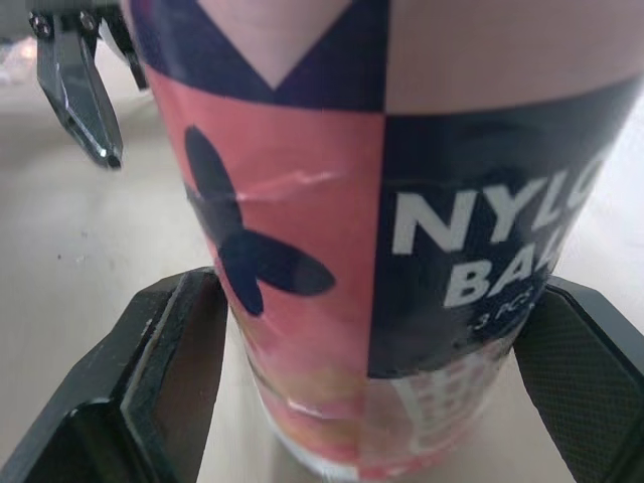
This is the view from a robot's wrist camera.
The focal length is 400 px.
closest to lens, the spot at pixel (114, 193) or the spot at pixel (498, 328):
spot at pixel (498, 328)
the spot at pixel (62, 248) z-depth (inches):
6.0
the spot at pixel (166, 316)–the spot at pixel (106, 269) distance (inches):
3.6
point-to-point distance the spot at pixel (114, 193)–the spot at pixel (572, 441) (inches):
7.3
the spot at pixel (600, 323) depth from viewpoint (inches):
2.5
the spot at pixel (62, 248) distance from the spot at pixel (498, 328) (inches):
6.2
